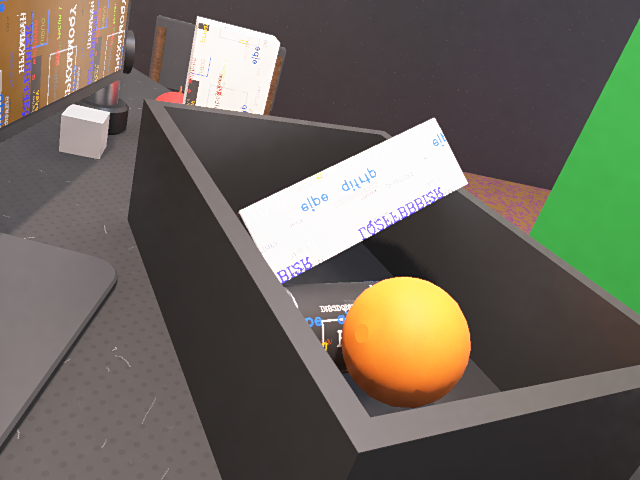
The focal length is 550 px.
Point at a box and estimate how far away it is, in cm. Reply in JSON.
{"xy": [352, 200], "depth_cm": 39.2}
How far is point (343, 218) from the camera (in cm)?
38.9
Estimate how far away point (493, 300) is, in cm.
45.8
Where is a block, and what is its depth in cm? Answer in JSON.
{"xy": [84, 131], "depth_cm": 60.9}
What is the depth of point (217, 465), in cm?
31.7
